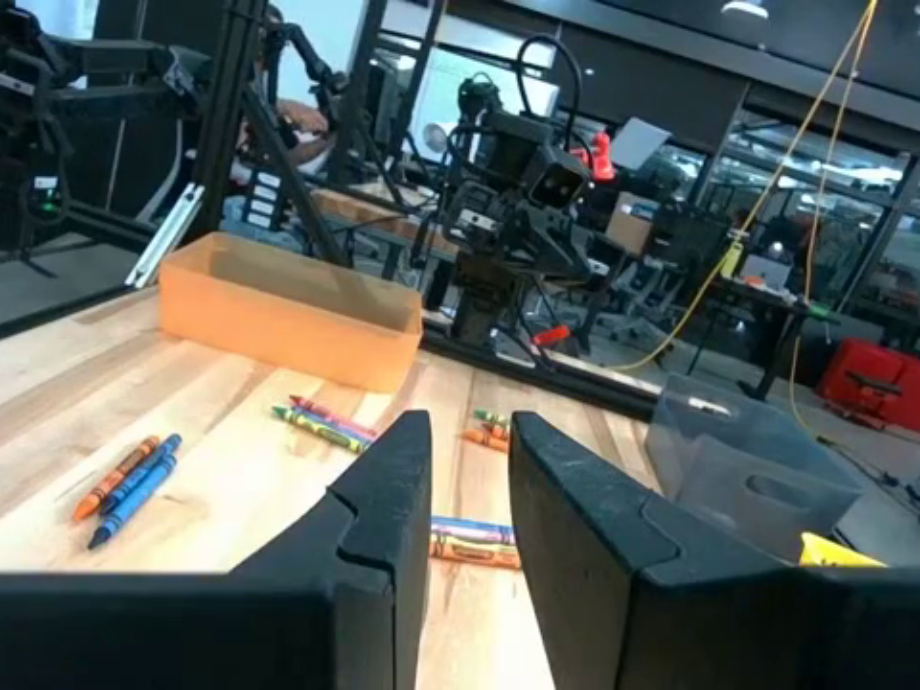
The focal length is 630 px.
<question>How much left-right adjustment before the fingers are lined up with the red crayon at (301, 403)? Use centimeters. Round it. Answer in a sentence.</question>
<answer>Compared with the fingertips, the red crayon at (301, 403) sits off to the side by 12 cm to the left.</answer>
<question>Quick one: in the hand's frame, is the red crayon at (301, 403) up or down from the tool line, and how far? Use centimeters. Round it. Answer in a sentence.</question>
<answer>In the tool frame, the vertical correction needed to align with the red crayon at (301, 403) is 17 cm down.</answer>
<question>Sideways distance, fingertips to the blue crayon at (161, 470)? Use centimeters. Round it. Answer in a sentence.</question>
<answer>To line the gripper up with the blue crayon at (161, 470), it needs to move 18 cm to the left.</answer>
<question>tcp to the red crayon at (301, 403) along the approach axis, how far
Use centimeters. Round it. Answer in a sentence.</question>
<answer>In the pointing direction, the distance still to close between the jaws and the red crayon at (301, 403) is 38 cm.</answer>
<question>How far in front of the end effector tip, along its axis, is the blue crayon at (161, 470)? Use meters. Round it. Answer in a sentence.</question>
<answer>Moving straight along its axis, the tool tip reaches the level of the blue crayon at (161, 470) after 0.24 m.</answer>
